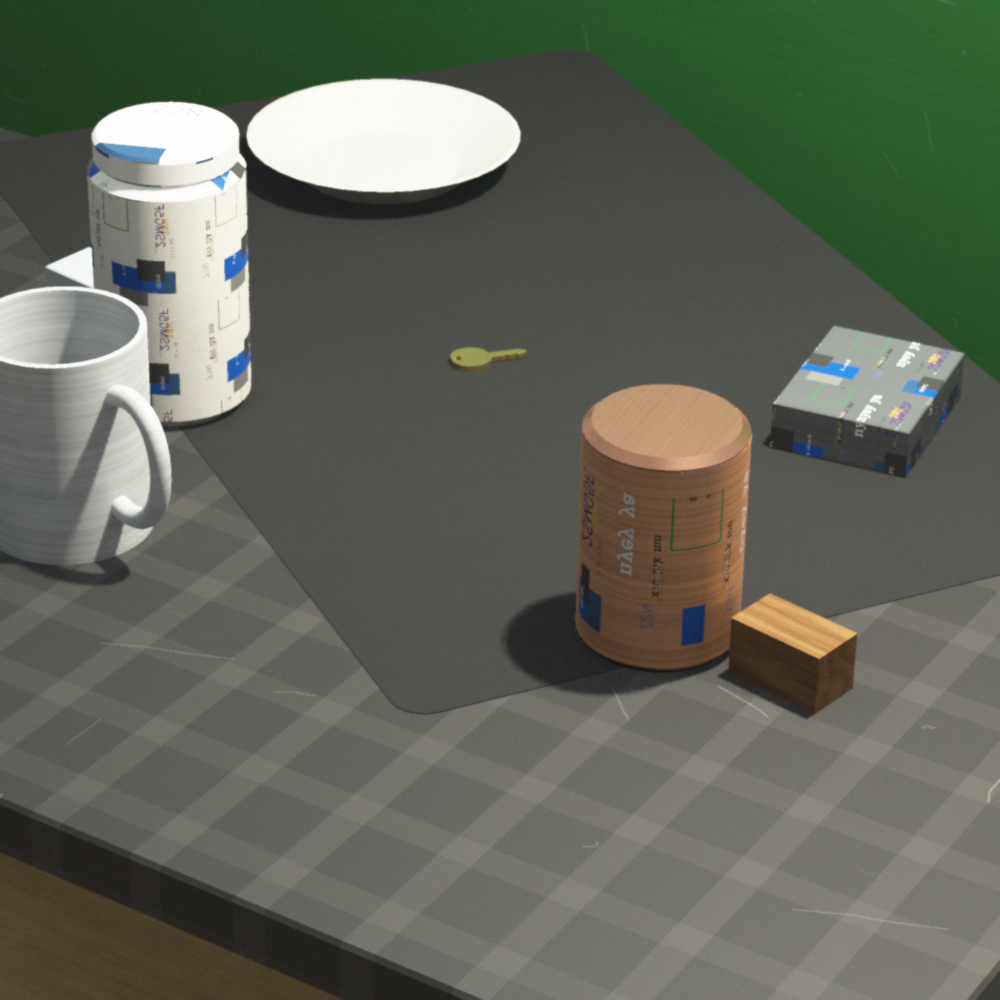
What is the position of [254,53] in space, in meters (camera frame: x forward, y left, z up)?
(2.283, 0.171, 0.311)

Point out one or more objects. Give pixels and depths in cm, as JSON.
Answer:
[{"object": "box", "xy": [867, 401], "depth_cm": 162.4}, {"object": "plate", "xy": [383, 139], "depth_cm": 193.9}]

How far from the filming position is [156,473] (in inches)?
58.51

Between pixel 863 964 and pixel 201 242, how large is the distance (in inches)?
20.51

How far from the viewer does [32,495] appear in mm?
1513

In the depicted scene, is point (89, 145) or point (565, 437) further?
point (89, 145)

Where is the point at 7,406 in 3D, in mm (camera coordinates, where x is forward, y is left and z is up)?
(1494, 224, 43)

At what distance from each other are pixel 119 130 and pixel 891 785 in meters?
0.507

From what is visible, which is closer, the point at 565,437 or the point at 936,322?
the point at 565,437

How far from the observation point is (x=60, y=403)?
1.487 meters

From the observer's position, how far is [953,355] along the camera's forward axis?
5.469 feet

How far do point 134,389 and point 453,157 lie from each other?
459 millimetres

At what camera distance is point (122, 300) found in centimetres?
153.6

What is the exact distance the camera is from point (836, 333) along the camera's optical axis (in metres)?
1.686

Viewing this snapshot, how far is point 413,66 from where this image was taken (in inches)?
87.04

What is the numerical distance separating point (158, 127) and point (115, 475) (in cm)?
19.0

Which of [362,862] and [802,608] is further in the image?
[802,608]

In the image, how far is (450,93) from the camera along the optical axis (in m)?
1.956
